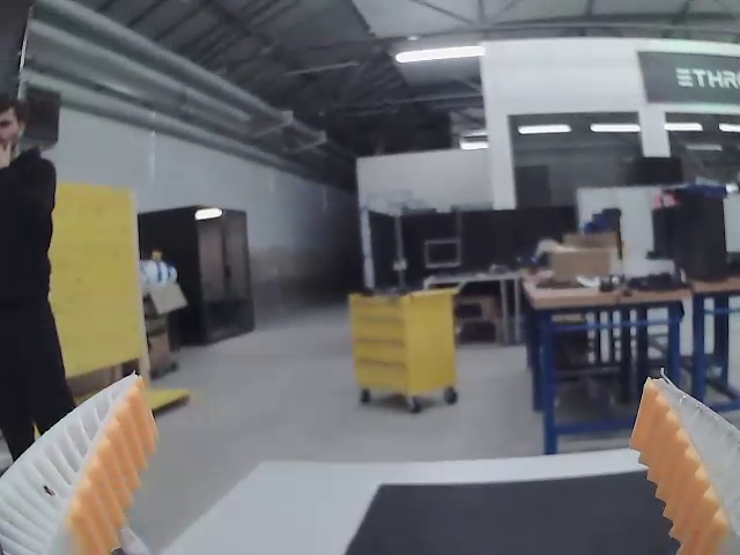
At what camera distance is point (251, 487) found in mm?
1058

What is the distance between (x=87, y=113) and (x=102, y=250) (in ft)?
6.603

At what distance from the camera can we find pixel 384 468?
1.146 meters

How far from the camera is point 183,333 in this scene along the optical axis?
8032 millimetres

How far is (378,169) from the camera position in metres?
8.757

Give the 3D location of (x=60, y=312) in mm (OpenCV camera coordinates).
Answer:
(-2589, 181, 4246)

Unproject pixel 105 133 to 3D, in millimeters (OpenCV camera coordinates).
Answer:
(-3226, -1712, 6150)

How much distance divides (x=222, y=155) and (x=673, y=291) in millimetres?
7276

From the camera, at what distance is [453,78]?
8.891m

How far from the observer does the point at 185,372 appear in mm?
6594

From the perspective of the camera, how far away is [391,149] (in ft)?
34.271

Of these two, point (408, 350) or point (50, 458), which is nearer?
point (50, 458)

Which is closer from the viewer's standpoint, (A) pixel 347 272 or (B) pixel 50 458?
(B) pixel 50 458

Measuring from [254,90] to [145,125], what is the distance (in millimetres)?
2306

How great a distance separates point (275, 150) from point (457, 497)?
957.5 centimetres

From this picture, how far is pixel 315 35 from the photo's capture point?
707.7 cm

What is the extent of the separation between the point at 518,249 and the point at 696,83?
2995mm

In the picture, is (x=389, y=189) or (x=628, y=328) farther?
(x=389, y=189)

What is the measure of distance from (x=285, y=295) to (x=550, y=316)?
7140 mm

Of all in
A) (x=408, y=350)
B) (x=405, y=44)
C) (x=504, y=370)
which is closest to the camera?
(x=408, y=350)

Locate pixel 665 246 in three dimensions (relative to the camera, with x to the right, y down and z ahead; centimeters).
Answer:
(161.9, -25.7, 357.1)

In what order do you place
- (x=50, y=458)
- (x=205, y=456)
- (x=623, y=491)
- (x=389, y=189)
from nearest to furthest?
(x=50, y=458) → (x=623, y=491) → (x=205, y=456) → (x=389, y=189)

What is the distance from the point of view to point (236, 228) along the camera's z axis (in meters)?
8.721
